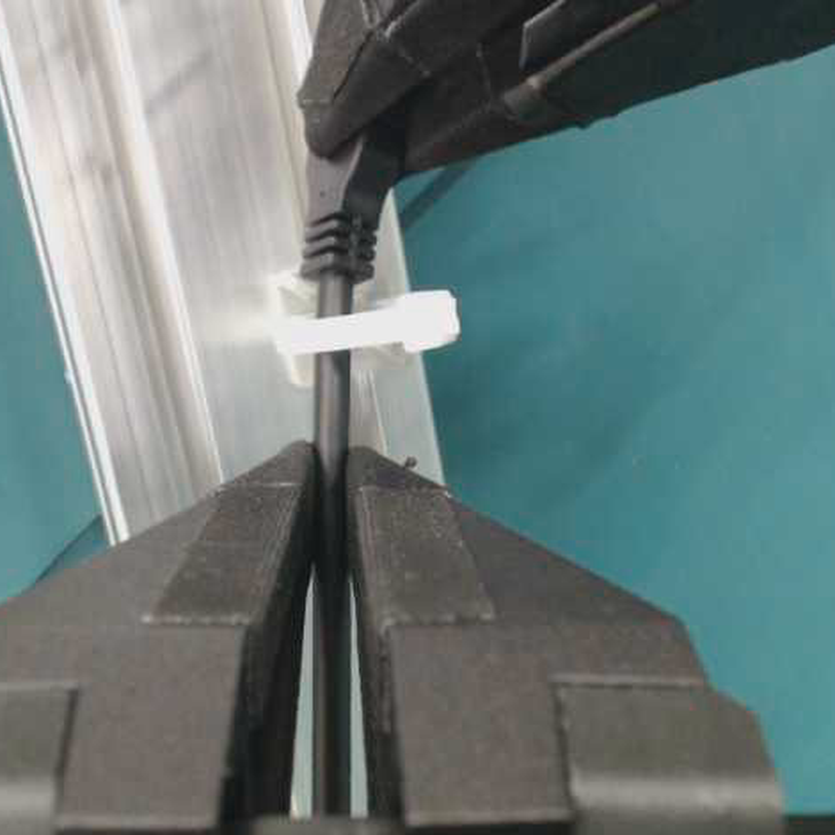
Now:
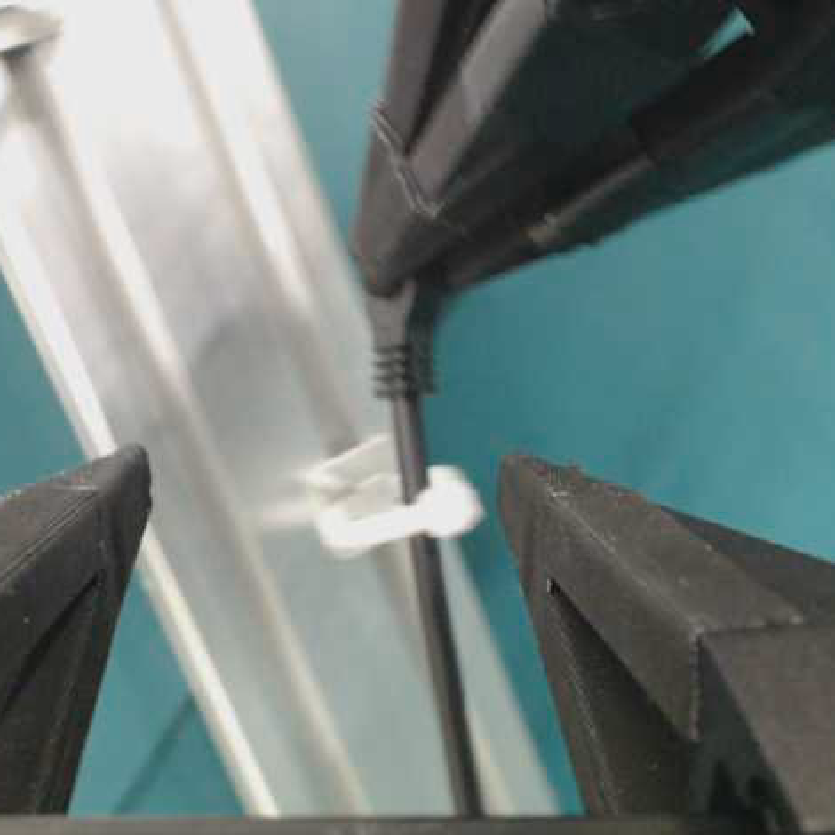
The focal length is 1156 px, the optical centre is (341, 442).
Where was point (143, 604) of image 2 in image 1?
[67, 405]
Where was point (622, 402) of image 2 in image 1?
[663, 313]
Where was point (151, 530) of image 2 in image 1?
[79, 307]
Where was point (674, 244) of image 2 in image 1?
[761, 146]
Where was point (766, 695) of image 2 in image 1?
on the gripper
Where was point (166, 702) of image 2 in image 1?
[64, 523]
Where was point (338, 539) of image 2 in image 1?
[290, 350]
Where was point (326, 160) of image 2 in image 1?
out of view
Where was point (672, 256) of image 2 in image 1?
[756, 160]
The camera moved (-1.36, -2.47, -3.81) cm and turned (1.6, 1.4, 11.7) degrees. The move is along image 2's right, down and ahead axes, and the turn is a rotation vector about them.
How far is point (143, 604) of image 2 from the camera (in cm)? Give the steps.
Match in image 1: (67, 405)
Lens distortion: small
With the camera's turn undone = (67, 405) rotated by (-1.6, -1.4, -11.7) degrees = (39, 497)
Parallax in y = 497 - 604 = -107 px
Pixels from centre = 497 - 442 = 55 px
Depth = (focal length * move down - pixels from centre * move ahead) / parallax = (1156 * (-2.47) - 55 * (-3.81)) / (-107) = (-2855.32 - (-209.55)) / (-107) = -2645.77 / (-107) = 24.7 cm
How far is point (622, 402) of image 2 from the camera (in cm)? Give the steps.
Match in image 1: (663, 313)
Lens distortion: small
With the camera's turn undone = (663, 313) rotated by (-1.6, -1.4, -11.7) degrees = (603, 287)
Parallax in y = 287 - 402 = -115 px
Pixels from centre = 287 - 442 = -155 px
Depth = (focal length * move down - pixels from centre * move ahead) / parallax = (1156 * (-2.47) - (-155) * (-3.81)) / (-115) = (-2855.32 - 590.55) / (-115) = -3445.87 / (-115) = 30.0 cm
